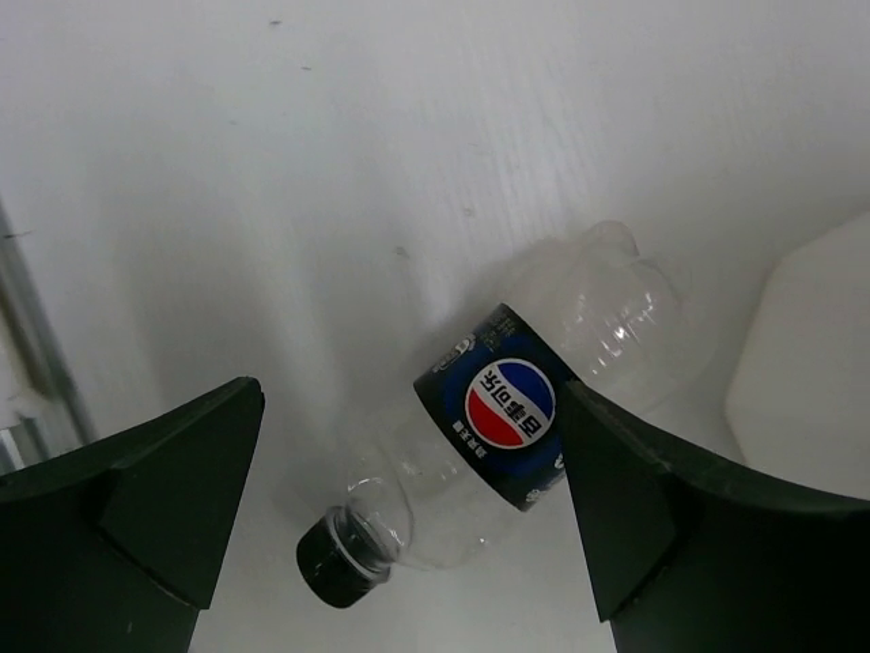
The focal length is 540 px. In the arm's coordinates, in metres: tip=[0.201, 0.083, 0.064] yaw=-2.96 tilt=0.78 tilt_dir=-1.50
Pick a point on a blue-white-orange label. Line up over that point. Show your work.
Blue-white-orange label: pixel (491, 393)
Going straight down, the gripper lands at: (396, 358)
Gap right in the image ≈ 0.025 m
Gap up in the image ≈ -0.003 m
Image right, in the arm's axes = (cos(yaw), sin(yaw)) = (cos(-2.96), sin(-2.96)) = (-0.984, -0.181)
Image up, in the arm's axes = (-sin(yaw), cos(yaw)) = (0.181, -0.984)
Move = gap right · image right + gap up · image up = 0.025 · (-0.984, -0.181) + (-0.003) · (0.181, -0.984) = (-0.025, -0.002) m
New position = tip + move = (0.201, 0.083) + (-0.025, -0.002) = (0.176, 0.081) m
Length of the move = √((-0.025)² + (-0.002)²) = 0.025 m
Lined up before the move (within 0.02 m)? 0.025 ≥ 0.02, so no
